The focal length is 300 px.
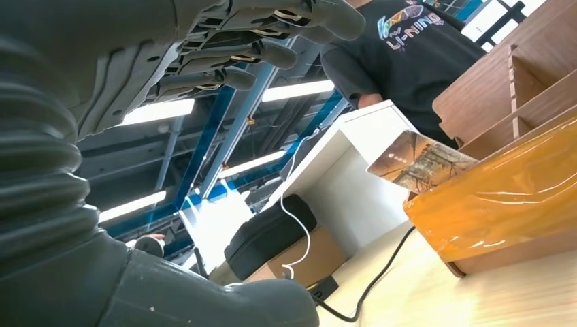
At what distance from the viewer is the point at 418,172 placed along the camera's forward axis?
0.690 ft

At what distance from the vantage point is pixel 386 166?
210 millimetres

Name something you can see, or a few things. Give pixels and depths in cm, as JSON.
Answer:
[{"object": "printed card", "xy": [418, 160], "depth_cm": 20.3}]

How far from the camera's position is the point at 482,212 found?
19.8 cm

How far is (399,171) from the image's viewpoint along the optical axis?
0.212 meters

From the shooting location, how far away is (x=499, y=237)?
7.80 inches
